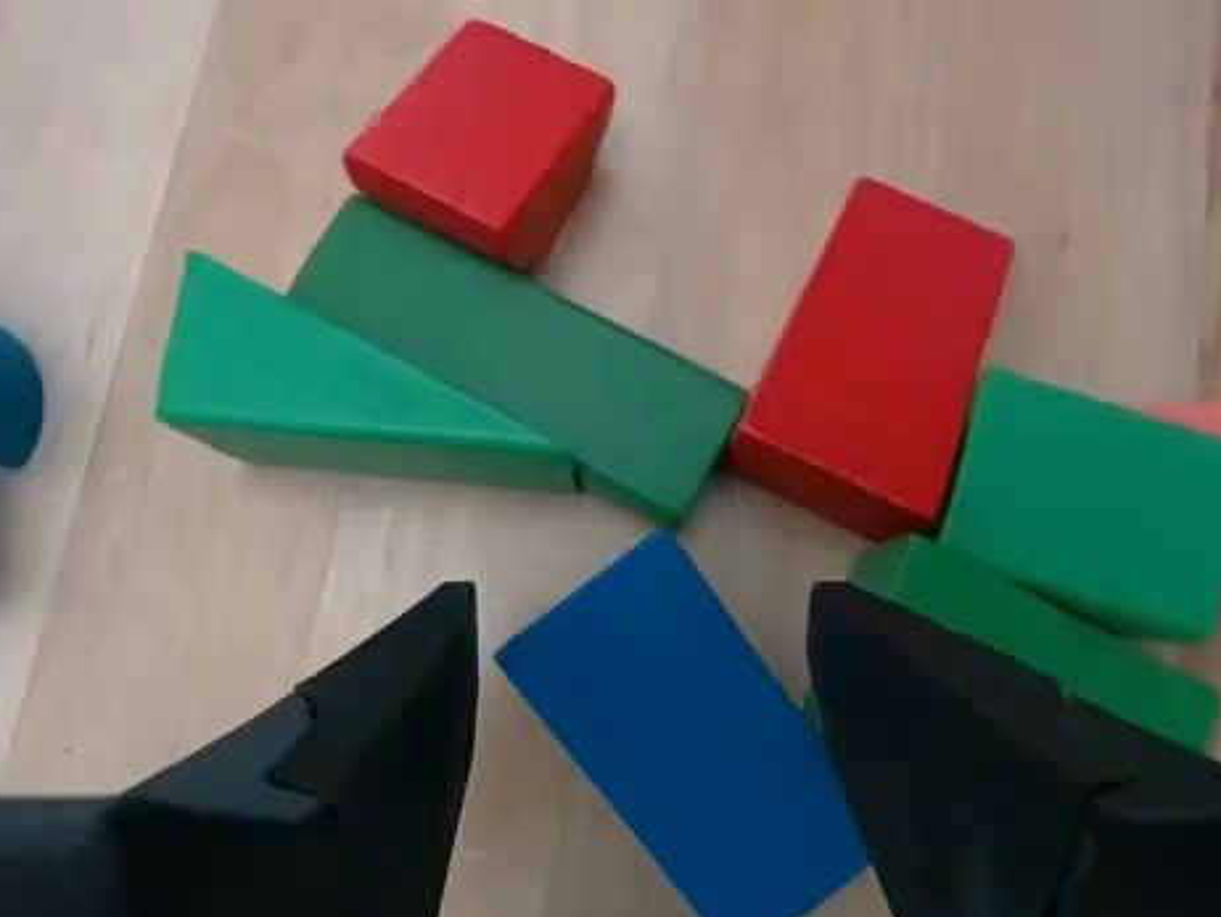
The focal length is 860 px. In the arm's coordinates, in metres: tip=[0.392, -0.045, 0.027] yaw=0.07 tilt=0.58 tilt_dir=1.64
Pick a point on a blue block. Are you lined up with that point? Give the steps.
Blue block: at (683, 728)
Going straight down, the gripper lands at: (628, 637)
Error right in the picture ≈ 0.008 m
Error up in the picture ≈ -0.013 m
Picture right, in the arm's axes = (cos(yaw), sin(yaw)) = (cos(0.07), sin(0.07)) = (0.998, 0.070)
Picture up, in the arm's axes = (-sin(yaw), cos(yaw)) = (-0.070, 0.998)
Move = error right * picture right + error up * picture up = 0.008 * (0.998, 0.070) + (-0.013) * (-0.070, 0.998) = (0.009, -0.012) m
Goal = tip + move = (0.392, -0.045) + (0.009, -0.012) = (0.401, -0.057) m
Length of the move = sqrt(0.009^2 + (-0.012)^2) = 0.015 m
Lined up (within 0.02 m)? 0.015 < 0.02, so yes
